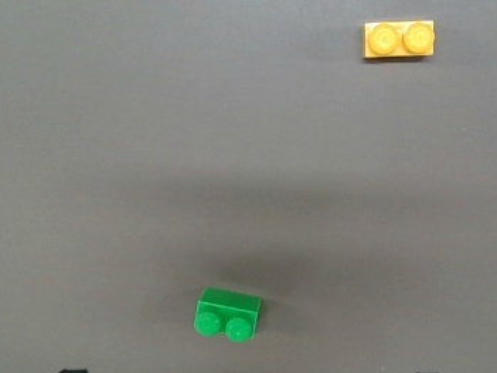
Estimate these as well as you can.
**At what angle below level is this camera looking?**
76°

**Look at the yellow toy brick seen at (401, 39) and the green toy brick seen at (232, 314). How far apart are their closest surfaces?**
27 cm

